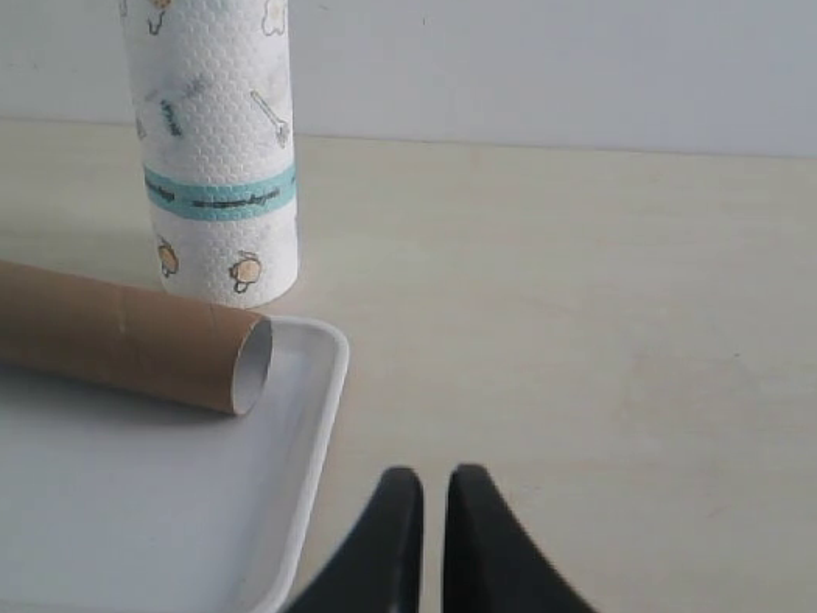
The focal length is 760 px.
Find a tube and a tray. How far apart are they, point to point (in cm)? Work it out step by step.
Tube: at (105, 329), depth ≈ 35.7 cm
Tray: at (282, 553), depth ≈ 31.0 cm
Offset across the image ≈ 12.8 cm
Depth offset = 35.7 - 31.0 = 4.7 cm
Total distance = √(offset across the image² + depth offset²) = √(12.8² + 4.7²) = 13.6 cm
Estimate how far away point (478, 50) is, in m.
0.619
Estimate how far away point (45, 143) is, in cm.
63.3
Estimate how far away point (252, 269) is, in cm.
43.9
